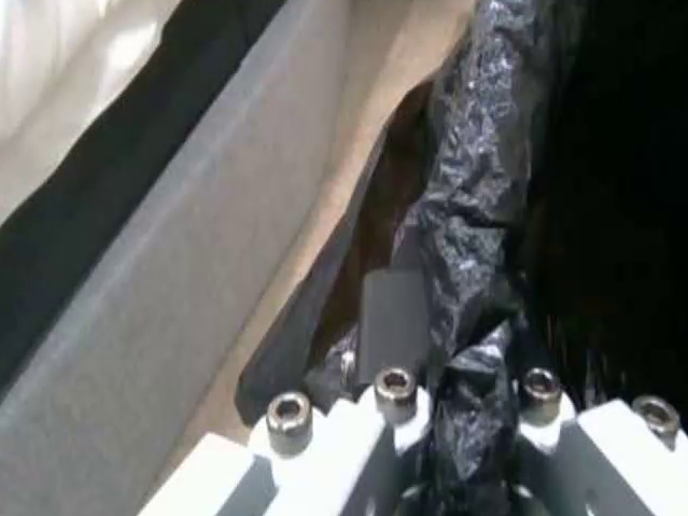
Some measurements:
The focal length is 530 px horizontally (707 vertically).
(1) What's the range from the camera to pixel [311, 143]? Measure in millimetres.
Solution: 725
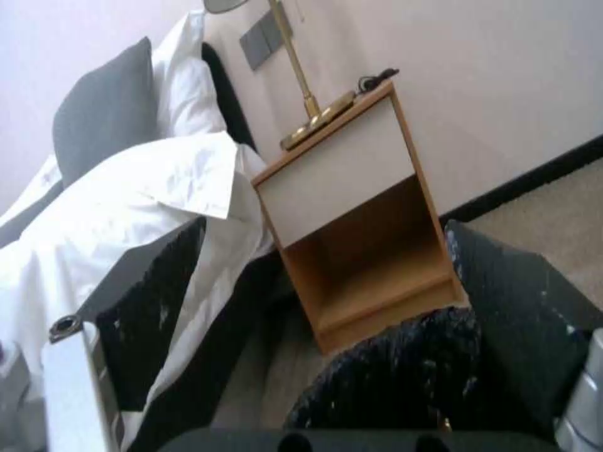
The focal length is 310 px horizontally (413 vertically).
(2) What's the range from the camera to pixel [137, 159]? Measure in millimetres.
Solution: 557
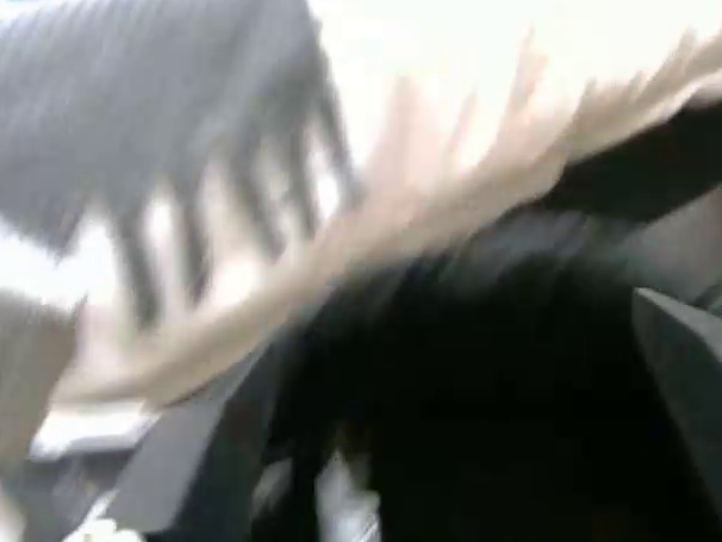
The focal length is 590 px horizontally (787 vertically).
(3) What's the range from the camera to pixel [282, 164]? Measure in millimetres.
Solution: 516
